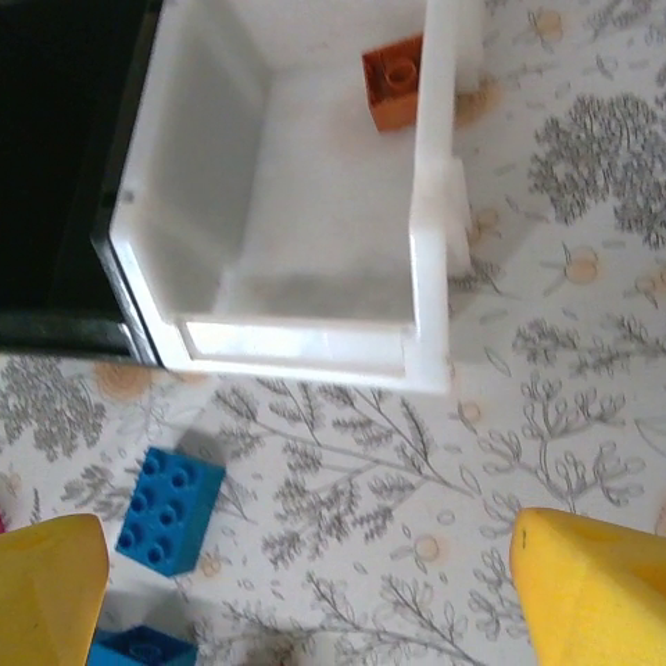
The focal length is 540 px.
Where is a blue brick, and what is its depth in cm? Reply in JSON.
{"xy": [171, 509], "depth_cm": 22.5}
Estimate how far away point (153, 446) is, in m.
0.243
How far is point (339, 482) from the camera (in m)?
0.227
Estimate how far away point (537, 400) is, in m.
0.206
